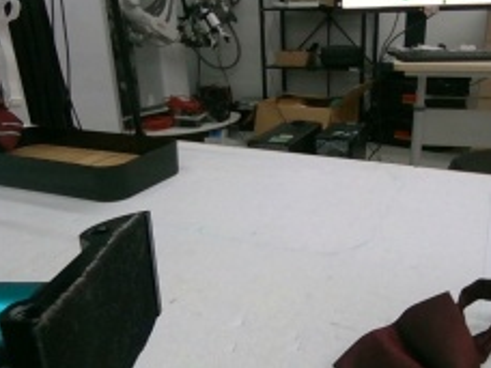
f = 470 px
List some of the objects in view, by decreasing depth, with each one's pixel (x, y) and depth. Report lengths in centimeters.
cardboard box: [283, 59], 312.6 cm
cardboard box: [272, 112], 277.3 cm

